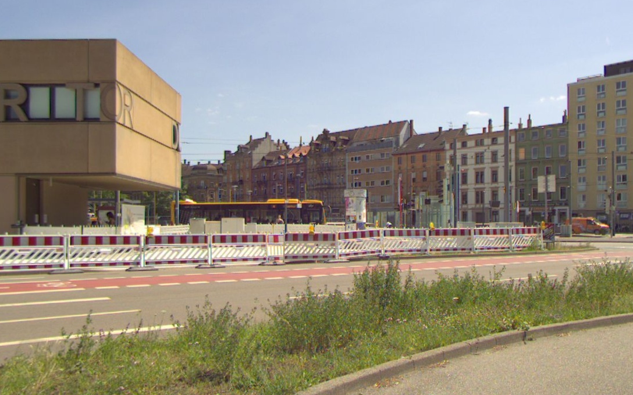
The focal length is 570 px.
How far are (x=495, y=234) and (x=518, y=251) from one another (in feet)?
9.53

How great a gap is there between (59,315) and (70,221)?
1805cm

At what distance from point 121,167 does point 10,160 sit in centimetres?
374

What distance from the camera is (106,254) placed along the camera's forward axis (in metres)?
20.6

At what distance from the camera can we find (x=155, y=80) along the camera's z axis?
2596cm

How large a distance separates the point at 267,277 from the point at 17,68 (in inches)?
517

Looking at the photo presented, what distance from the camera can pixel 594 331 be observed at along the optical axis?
7.12 metres

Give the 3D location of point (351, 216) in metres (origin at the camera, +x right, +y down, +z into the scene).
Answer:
(1.70, 0.92, 27.92)

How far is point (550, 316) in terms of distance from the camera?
7539mm

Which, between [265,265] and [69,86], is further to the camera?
[69,86]

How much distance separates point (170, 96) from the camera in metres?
28.5

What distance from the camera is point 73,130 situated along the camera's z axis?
20.5 meters

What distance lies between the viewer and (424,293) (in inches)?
342

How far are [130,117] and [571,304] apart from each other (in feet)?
60.4

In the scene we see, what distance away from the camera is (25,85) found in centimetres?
2089

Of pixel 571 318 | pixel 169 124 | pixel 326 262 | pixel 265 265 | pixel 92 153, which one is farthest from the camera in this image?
pixel 169 124

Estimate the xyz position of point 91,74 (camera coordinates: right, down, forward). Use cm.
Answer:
(-804, -420, 2058)

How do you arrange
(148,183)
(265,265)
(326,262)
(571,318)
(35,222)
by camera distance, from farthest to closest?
1. (148,183)
2. (35,222)
3. (326,262)
4. (265,265)
5. (571,318)

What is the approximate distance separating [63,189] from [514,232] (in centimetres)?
2044

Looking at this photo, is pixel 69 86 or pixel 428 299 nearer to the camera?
pixel 428 299

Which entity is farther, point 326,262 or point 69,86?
point 69,86

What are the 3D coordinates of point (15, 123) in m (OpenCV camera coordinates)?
(-10.72, -2.52, 20.55)

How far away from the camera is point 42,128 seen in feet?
67.4
